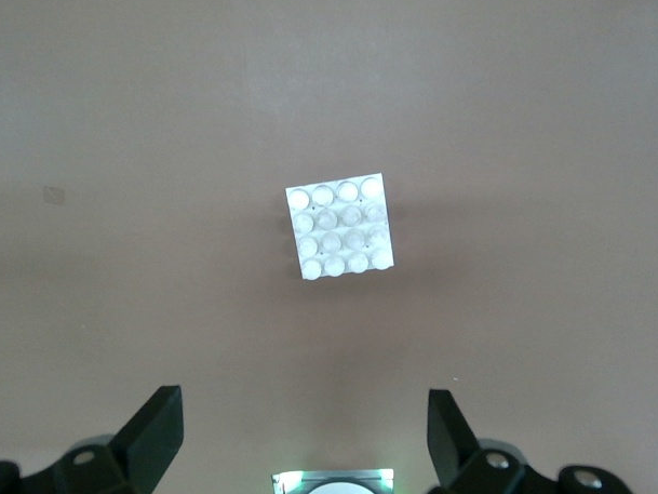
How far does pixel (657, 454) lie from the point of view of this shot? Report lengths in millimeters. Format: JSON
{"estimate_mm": 637}
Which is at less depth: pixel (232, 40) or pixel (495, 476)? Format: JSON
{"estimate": "pixel (495, 476)"}
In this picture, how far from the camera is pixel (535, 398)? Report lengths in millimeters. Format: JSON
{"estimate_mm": 619}
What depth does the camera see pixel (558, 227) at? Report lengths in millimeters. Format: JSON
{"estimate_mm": 550}
